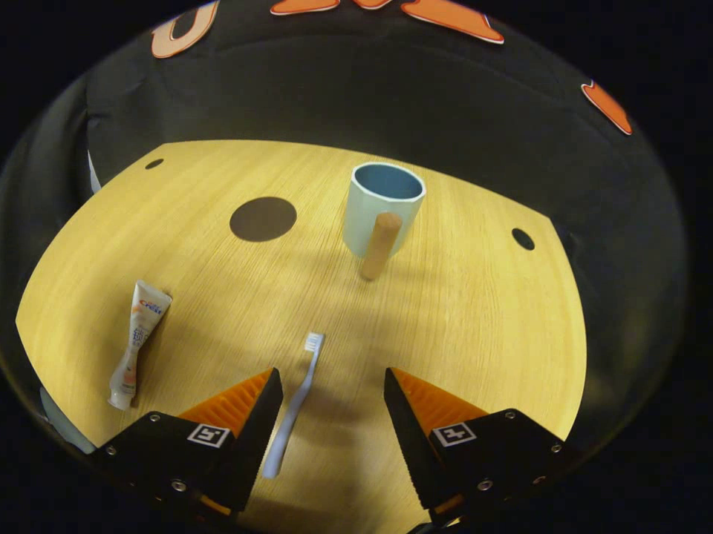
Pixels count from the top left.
What's the depth of pixel (x=145, y=316) in this frame? Tell me briefly.
That's 14.8 cm.

Camera-to-pixel (x=344, y=124) range? Tell me briefly.
39.0 cm from the camera.

What's the range from the camera to pixel (x=256, y=155)? Tell me briefly.
It's about 41.8 cm away.

Does pixel (x=294, y=379) fall at a range of less than 8 cm from the camera?
No

